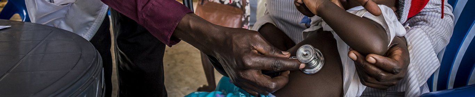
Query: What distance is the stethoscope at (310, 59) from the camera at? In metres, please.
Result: roughly 0.966 m
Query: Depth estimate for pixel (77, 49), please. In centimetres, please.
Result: roughly 91.4 cm
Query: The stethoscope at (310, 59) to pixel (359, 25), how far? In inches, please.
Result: roughly 3.8 in
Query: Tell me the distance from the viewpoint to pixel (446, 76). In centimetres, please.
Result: roughly 116.4 cm
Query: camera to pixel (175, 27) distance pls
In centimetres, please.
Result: roughly 99.4 cm
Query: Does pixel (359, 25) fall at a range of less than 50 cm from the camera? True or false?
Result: false
